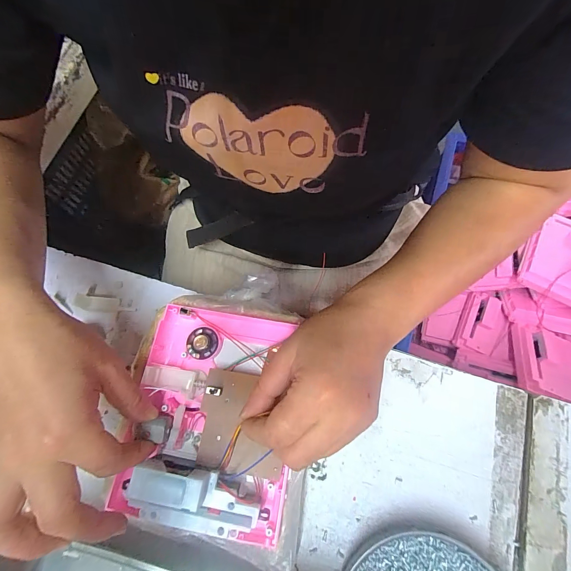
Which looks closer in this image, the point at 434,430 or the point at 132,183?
the point at 434,430

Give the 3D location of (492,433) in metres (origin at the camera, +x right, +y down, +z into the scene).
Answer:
(0.187, 0.133, 0.277)

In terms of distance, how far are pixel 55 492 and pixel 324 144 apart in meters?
0.259

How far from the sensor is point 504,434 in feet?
0.905

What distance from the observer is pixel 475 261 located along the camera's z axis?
0.255m

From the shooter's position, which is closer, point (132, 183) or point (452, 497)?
point (452, 497)

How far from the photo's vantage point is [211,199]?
403 mm

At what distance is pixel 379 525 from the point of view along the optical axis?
257 mm

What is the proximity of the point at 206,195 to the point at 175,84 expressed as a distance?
0.211 metres

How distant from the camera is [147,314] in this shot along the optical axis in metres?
0.323

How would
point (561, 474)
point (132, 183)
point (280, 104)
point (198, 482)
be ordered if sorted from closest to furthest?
point (280, 104) < point (198, 482) < point (561, 474) < point (132, 183)

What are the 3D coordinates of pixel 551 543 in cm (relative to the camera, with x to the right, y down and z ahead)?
(20.9, 20.3, 24.2)

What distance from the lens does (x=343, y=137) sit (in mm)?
188

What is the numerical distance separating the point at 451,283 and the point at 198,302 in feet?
0.723

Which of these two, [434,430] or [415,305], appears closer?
[415,305]

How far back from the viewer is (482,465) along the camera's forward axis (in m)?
0.269

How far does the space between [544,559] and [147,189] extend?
108.1cm

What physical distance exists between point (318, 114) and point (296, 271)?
246mm

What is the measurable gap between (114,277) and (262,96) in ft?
0.833

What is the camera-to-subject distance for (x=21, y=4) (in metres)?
0.180

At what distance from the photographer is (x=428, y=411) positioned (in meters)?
0.283

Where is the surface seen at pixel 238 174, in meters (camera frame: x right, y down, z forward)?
(-0.037, -0.087, 0.241)

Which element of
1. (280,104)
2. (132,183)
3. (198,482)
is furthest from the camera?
(132,183)
